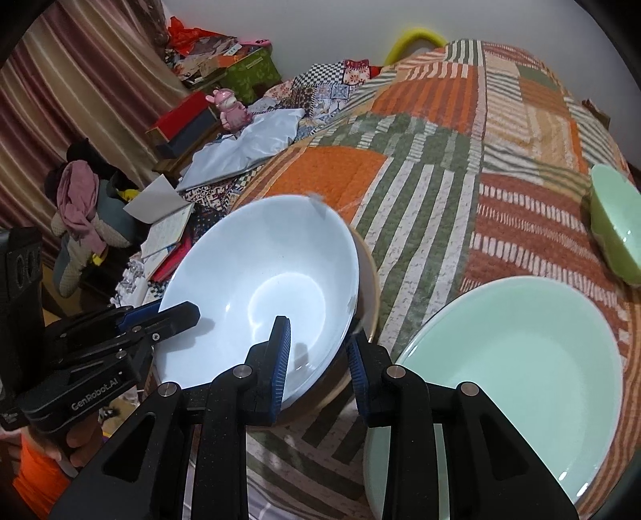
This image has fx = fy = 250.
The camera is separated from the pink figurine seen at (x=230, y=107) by 799 millimeters.
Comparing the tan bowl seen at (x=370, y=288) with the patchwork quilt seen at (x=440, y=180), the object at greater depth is the patchwork quilt.
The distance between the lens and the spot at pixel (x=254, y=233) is 175 millimeters.
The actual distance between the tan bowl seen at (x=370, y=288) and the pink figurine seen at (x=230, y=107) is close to 997 millimeters.
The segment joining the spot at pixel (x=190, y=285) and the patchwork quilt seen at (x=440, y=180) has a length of 245 millimeters.
